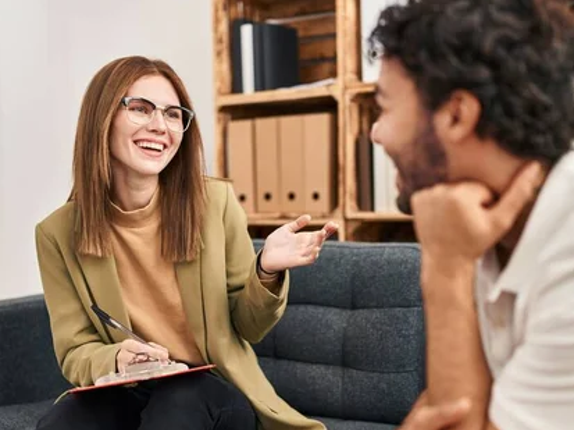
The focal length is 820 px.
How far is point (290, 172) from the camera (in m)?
2.69
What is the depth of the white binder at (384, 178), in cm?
258.4
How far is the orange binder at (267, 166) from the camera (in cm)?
274.2
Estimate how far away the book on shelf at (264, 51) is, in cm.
277.9
